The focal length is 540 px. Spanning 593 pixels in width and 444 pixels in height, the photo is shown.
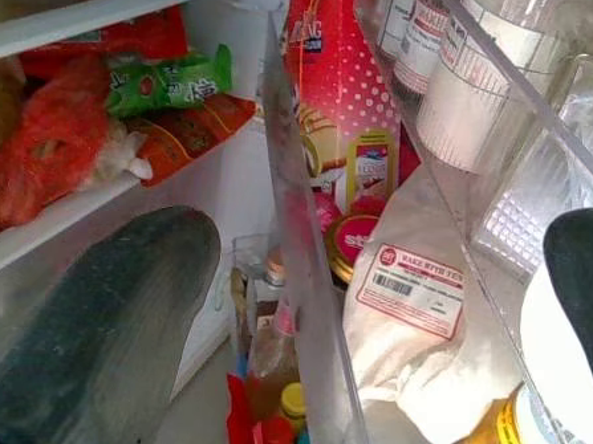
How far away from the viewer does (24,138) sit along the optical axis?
0.522 meters

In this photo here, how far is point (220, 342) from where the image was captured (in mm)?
856

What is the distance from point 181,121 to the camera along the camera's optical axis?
2.150 feet

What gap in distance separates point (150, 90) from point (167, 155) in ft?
0.250

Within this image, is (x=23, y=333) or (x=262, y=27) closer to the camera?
(x=23, y=333)

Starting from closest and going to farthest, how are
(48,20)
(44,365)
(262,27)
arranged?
(44,365)
(48,20)
(262,27)

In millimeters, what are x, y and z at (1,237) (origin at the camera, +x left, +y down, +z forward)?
(269, 14, 513)

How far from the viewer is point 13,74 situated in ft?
1.742

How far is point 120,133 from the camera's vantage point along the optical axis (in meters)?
0.574

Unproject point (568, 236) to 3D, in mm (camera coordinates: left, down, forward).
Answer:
(-49, 3, 93)

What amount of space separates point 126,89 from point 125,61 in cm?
3.4

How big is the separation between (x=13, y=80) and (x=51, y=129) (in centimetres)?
6.3

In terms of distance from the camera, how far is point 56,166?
0.533 m

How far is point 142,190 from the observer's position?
0.634m

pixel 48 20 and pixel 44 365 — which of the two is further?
pixel 48 20

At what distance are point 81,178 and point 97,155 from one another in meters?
0.027

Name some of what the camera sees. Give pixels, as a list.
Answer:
- white-lidded tub (459,110)
- clear door bin (523,81)

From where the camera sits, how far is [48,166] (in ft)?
1.738
